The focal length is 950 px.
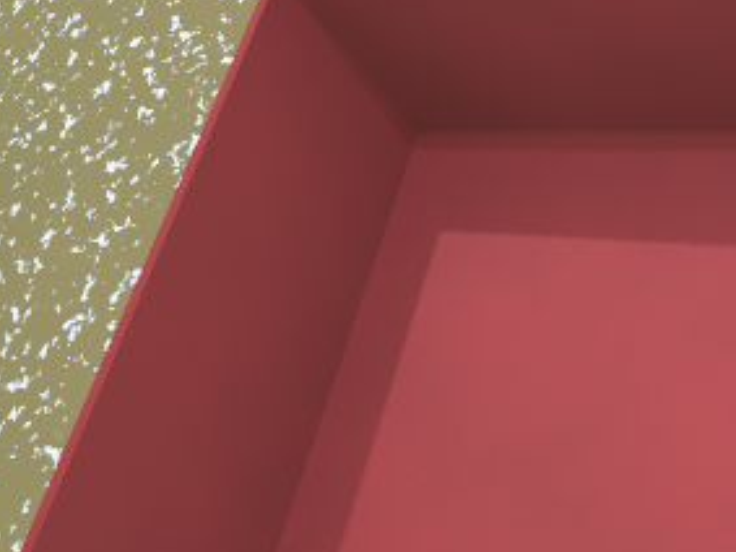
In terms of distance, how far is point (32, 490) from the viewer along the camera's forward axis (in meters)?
0.232

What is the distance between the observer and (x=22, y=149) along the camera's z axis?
0.298 m

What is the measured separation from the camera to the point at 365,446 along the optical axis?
184mm

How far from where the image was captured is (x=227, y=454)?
0.174 metres

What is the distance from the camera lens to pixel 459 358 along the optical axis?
181 mm

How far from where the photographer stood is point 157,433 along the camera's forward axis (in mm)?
161

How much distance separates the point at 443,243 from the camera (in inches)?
7.70
